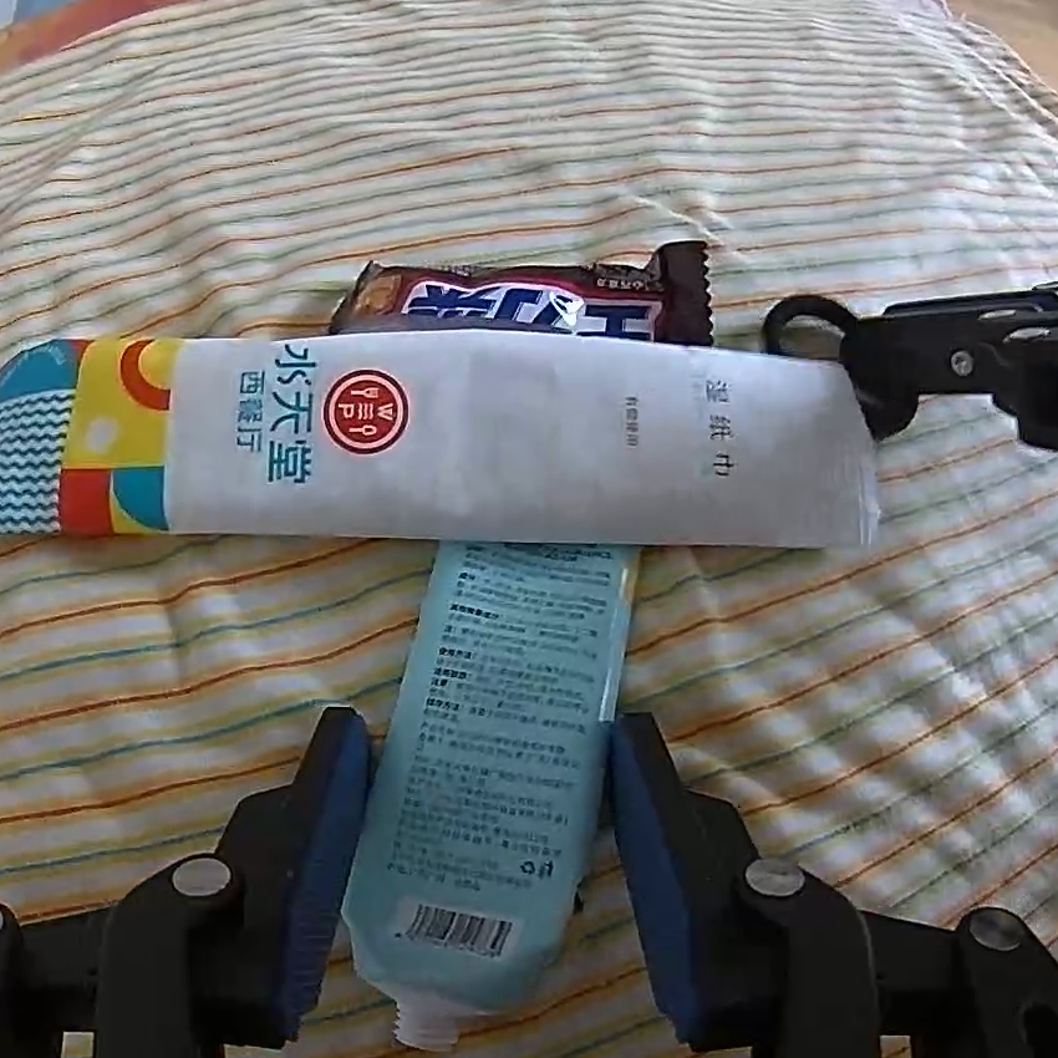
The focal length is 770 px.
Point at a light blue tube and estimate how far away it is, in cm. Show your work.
Pixel: (489, 783)
Opposite edges: (381, 763), (596, 815)
Span in the image = sqrt((596 - 381)^2 + (815 - 763)^2) = 221 px
Real span ≈ 3.4 cm
Distance from the camera = focal length * real span / span in the image = 770 * 3.4 / 221 = 11.8 cm
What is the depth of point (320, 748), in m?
0.104
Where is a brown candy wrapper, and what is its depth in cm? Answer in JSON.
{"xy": [662, 300], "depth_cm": 14.9}
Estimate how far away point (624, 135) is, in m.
0.202
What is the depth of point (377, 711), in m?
0.126
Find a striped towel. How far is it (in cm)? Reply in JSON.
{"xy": [1022, 705], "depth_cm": 12.8}
